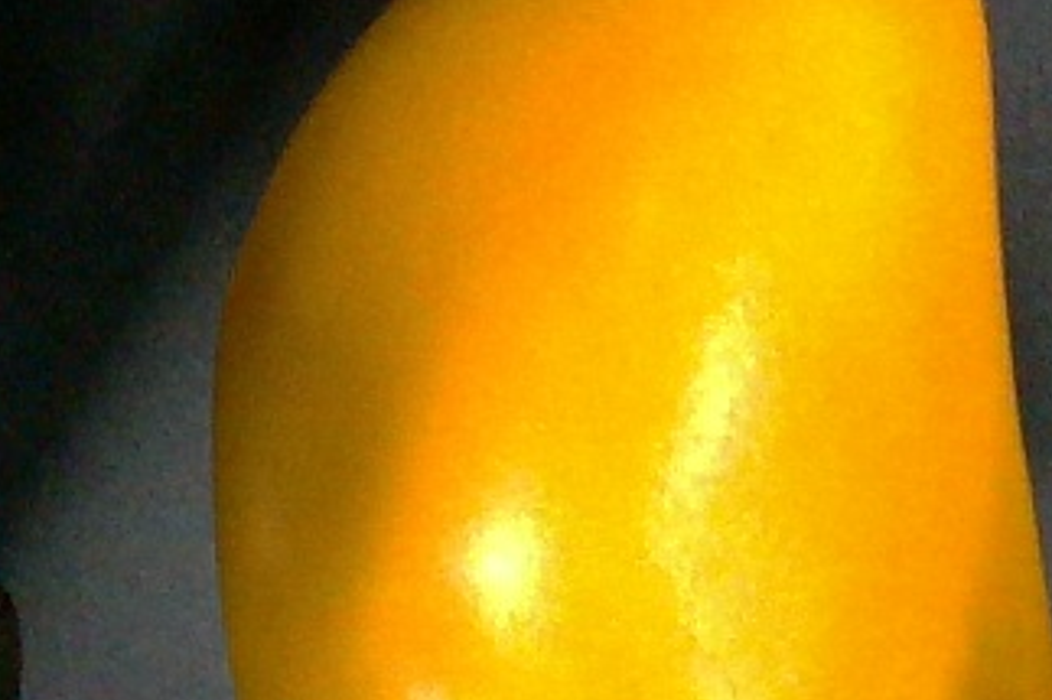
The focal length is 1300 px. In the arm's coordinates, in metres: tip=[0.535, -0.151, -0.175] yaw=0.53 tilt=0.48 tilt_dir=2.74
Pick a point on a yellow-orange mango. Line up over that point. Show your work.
Yellow-orange mango: at (653, 503)
Going straight down, the gripper lands at: (545, 641)
Gap right in the image ≈ 0.010 m
Gap up in the image ≈ 0.017 m
Image right, in the arm's axes = (cos(yaw), sin(yaw)) = (cos(0.53), sin(0.53)) = (0.863, 0.506)
Image up, in the arm's axes = (-sin(yaw), cos(yaw)) = (-0.506, 0.863)
Move = gap right · image right + gap up · image up = 0.010 · (0.863, 0.506) + 0.017 · (-0.506, 0.863) = (0.000, 0.020) m
Target = tip + move = (0.535, -0.151) + (0.000, 0.020) = (0.535, -0.131) m
Length of the move = √(0.000² + 0.020²) = 0.02000 m
Lined up to begin with (within 0.02 m)? 0.02000 ≥ 0.02, so no
